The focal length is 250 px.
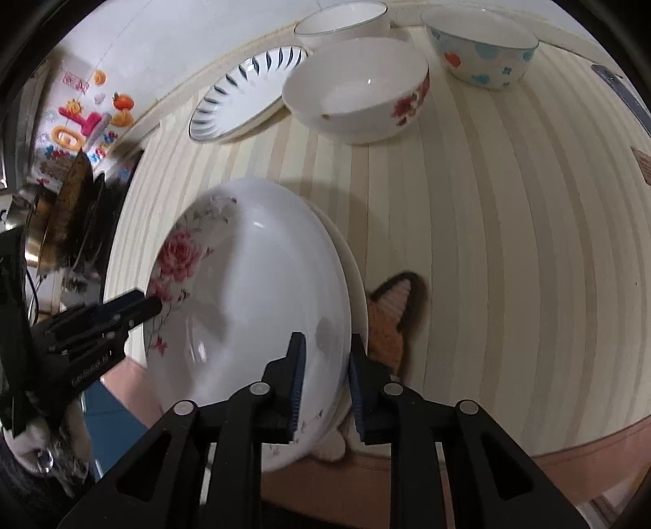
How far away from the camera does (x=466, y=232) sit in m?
0.144

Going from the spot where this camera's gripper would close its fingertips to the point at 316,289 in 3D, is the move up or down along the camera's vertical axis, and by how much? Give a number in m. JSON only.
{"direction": "up", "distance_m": 0.029}

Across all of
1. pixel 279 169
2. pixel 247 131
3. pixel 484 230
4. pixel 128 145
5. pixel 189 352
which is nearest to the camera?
pixel 484 230

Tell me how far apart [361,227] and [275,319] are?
0.278 ft

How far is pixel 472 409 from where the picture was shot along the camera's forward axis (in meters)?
0.061

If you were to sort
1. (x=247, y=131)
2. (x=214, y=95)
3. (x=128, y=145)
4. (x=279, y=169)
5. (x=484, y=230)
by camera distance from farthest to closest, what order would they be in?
(x=128, y=145) → (x=214, y=95) → (x=247, y=131) → (x=279, y=169) → (x=484, y=230)

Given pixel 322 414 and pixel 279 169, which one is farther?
pixel 279 169

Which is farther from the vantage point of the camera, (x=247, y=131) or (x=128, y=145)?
(x=128, y=145)

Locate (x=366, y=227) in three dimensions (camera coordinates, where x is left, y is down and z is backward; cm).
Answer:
(-2.9, -3.3, -17.1)

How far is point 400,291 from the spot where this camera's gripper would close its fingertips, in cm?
5.9

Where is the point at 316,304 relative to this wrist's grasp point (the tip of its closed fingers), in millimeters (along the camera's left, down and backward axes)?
(5, -20, -6)

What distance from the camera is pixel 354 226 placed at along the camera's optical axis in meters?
0.174

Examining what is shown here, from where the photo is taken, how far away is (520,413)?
106 mm

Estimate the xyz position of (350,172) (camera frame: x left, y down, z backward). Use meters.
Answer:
(-0.020, -0.079, -0.184)

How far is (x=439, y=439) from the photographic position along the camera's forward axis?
64 millimetres

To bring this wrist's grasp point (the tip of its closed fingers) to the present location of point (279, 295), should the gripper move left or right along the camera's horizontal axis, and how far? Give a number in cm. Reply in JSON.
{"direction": "left", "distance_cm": 3.0}

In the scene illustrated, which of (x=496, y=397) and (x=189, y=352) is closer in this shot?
(x=496, y=397)

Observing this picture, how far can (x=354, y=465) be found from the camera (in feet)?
0.457

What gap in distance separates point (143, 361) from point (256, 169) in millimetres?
266

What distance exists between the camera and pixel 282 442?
0.066 metres

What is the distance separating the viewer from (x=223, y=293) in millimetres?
183

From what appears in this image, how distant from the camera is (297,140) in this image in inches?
8.34

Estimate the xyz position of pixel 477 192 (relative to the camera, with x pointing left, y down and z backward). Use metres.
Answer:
(-0.106, -0.057, -0.145)

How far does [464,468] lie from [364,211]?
0.161m

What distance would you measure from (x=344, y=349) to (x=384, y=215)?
0.099 metres

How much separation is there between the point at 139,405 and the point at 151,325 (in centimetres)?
17.9
